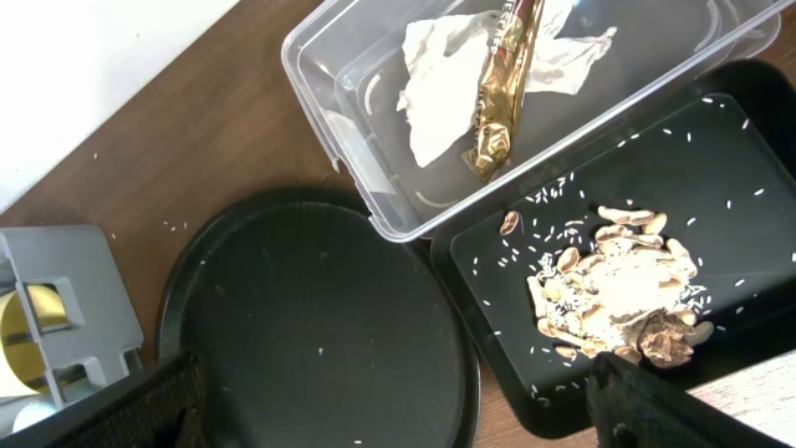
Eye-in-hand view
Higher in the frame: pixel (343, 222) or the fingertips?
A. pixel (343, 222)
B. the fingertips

A

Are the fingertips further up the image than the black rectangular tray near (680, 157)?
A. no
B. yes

A

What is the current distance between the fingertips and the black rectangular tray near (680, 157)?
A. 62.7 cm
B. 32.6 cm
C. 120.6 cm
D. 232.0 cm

B

